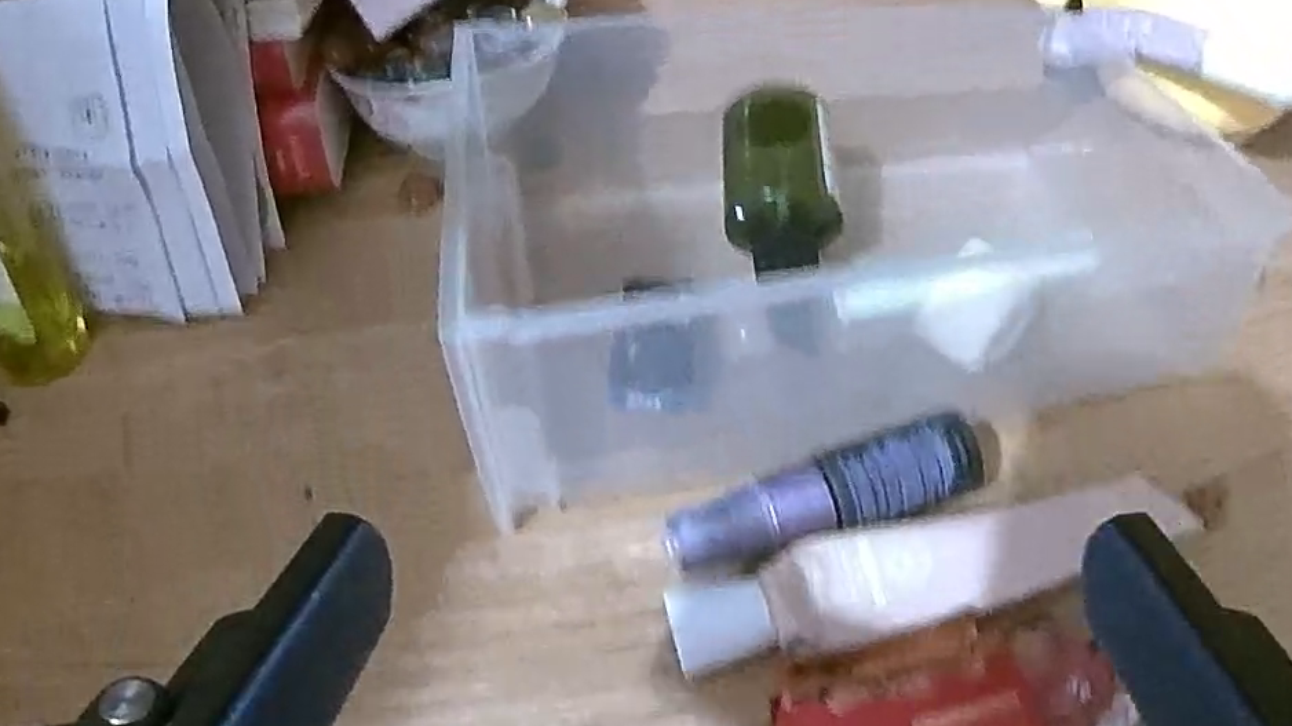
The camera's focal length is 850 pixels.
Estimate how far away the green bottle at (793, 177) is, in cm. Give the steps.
True span ≈ 3.9 cm
Endpoints: (721, 188), (833, 171)
Span in pixels = √((833 - 721)² + (188 - 171)²) = 113 px
Distance from the camera = focal length × true span / span in pixels = 850 × 3.9 / 113 = 29.3 cm
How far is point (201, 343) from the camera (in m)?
0.268
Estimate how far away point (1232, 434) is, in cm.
25.7
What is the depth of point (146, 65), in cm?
21.1
